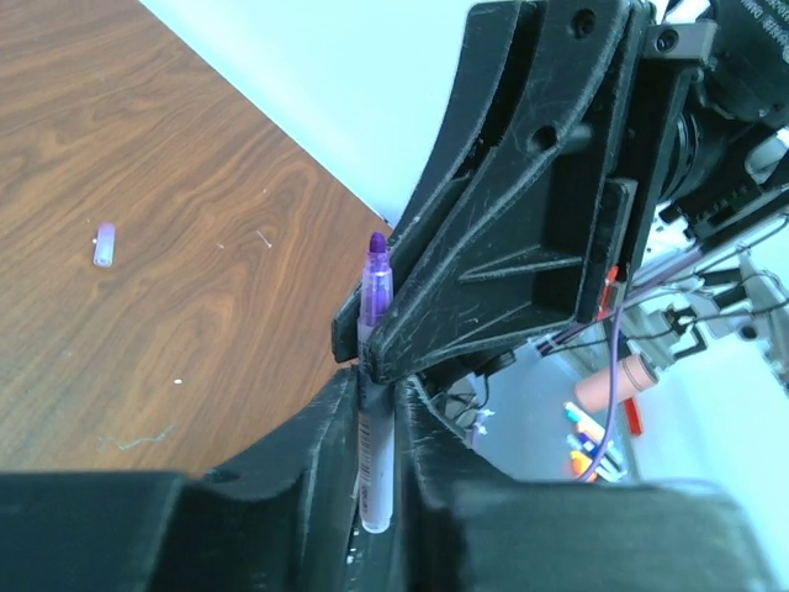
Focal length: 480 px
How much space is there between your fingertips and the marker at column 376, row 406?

0.5 inches

